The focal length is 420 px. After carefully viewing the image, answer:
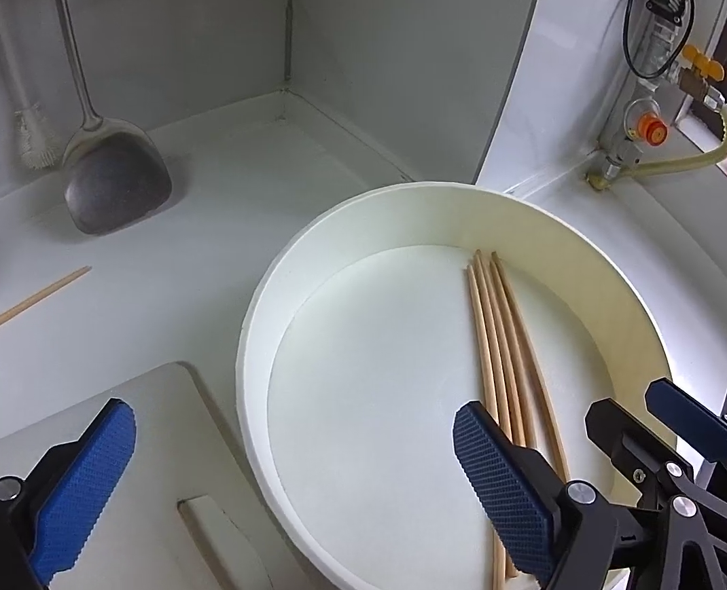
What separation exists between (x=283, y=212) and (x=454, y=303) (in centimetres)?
17.7

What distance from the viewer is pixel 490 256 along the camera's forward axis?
1.123ft

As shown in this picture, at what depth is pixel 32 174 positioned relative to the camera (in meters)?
0.30

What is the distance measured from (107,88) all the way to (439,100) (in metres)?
0.30

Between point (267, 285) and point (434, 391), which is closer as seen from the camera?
point (267, 285)

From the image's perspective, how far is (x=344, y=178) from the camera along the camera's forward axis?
0.42 meters

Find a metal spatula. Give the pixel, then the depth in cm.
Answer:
(115, 182), 29.5 cm

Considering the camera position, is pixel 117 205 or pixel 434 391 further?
pixel 117 205

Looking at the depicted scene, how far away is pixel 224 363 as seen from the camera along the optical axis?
279 mm

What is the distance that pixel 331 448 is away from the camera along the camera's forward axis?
0.771 feet

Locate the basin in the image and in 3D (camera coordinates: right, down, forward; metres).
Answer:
(255, 311), at (-0.056, 0.009, 0.212)

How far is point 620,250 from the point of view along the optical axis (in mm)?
429

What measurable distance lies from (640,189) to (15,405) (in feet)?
2.35

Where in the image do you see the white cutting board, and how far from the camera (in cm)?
[160,447], 22.5 cm

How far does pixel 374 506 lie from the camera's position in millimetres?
218

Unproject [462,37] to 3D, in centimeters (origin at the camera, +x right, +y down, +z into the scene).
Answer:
(7.9, -18.4, 25.4)

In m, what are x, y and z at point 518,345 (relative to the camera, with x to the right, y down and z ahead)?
(0.114, 0.036, 0.290)

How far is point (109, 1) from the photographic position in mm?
243

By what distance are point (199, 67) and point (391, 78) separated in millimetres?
198

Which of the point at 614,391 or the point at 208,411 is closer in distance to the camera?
the point at 208,411
